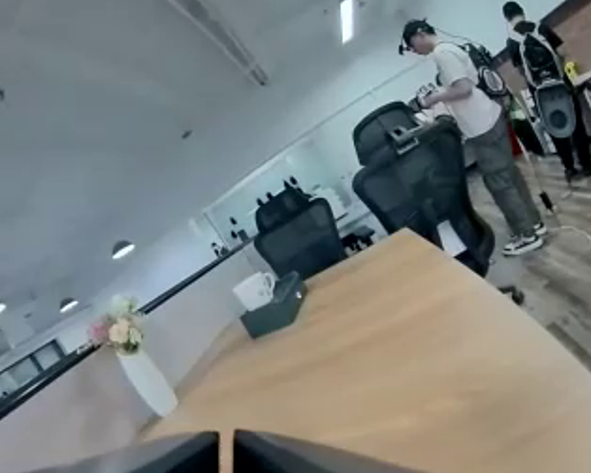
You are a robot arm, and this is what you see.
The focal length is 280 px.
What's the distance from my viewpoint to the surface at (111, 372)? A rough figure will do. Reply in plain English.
Roughly 544 mm.

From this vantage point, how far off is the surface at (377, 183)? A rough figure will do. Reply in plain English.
I'd estimate 1216 mm.

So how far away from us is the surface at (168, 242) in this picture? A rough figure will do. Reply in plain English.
The depth is 5132 mm.

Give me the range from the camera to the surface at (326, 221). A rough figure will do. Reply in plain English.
Around 1666 mm.

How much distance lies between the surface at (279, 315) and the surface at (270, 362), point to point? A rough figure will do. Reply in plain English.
Around 178 mm, point to point.

